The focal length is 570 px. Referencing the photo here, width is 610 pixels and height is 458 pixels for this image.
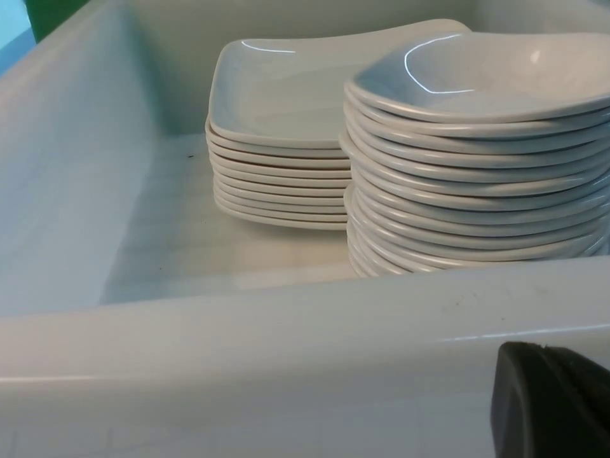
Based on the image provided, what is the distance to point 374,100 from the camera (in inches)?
9.50

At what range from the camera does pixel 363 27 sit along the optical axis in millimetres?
560

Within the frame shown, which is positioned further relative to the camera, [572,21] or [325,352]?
[572,21]

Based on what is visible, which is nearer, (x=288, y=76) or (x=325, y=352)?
(x=325, y=352)

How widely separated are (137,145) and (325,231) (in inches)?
7.40

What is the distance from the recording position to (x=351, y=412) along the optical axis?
0.14 m

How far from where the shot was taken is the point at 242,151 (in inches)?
14.72

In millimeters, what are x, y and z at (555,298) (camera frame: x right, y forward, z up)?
(62, 140, -17)

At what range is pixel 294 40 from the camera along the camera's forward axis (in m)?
0.54

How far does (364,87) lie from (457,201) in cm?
6.5

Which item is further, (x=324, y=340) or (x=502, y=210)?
(x=502, y=210)

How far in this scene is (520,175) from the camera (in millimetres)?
220

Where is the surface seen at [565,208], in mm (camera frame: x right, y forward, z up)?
(107, 234, 9)

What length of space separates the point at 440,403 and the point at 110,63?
40.2 cm

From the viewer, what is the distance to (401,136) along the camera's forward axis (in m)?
0.23

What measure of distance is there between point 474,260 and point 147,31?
0.42 meters

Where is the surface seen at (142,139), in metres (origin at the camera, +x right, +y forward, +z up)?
(-0.141, 0.508, 0.078)

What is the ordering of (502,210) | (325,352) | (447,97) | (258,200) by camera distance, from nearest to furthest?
(325,352) < (502,210) < (447,97) < (258,200)

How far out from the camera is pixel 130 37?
51.4 centimetres

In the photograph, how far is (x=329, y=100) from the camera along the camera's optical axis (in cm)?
45.2

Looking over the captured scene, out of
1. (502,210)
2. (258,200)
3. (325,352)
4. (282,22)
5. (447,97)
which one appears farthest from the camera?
(282,22)

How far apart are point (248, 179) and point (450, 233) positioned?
0.18 metres

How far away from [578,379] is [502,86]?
0.23 metres
